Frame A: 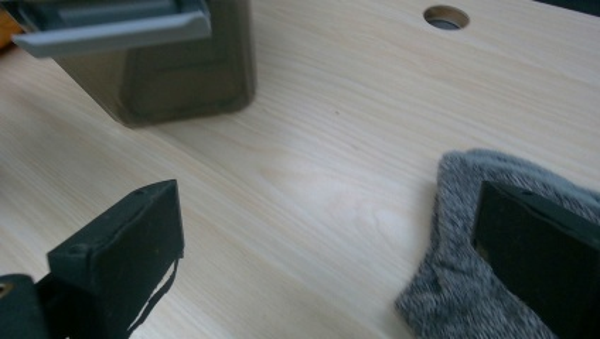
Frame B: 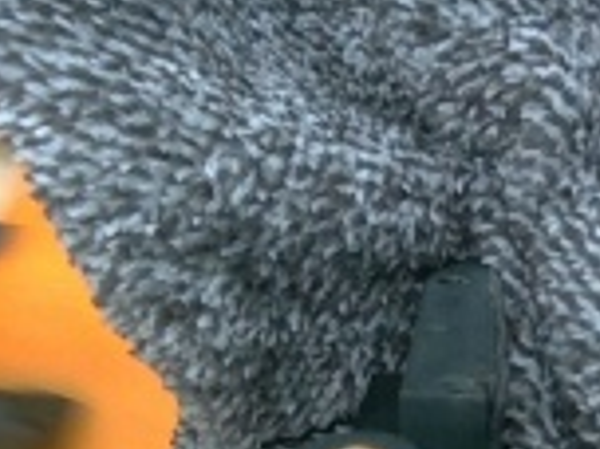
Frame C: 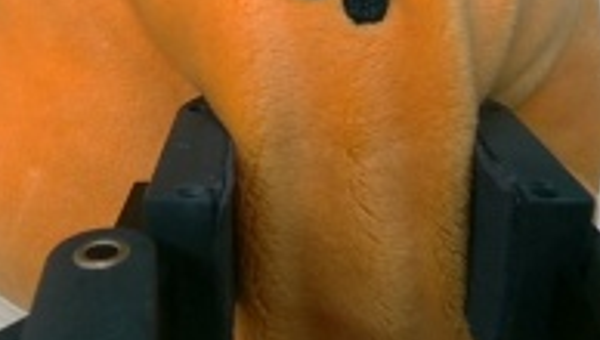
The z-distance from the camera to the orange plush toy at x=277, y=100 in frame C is 7.9 cm.
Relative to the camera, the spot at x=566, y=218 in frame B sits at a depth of 8.5 cm.
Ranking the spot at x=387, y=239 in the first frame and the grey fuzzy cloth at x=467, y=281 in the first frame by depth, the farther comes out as the spot at x=387, y=239 in the first frame.
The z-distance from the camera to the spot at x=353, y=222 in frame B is 8.7 cm.
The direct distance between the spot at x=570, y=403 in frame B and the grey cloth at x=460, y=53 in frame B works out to 3.8 cm.
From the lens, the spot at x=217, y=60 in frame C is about 8.1 cm away.
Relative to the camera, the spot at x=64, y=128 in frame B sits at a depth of 8.5 cm.
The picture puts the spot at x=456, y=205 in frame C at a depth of 8.4 cm.
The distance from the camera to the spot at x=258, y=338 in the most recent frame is 8.9 cm.
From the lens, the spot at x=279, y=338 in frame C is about 8.9 cm away.
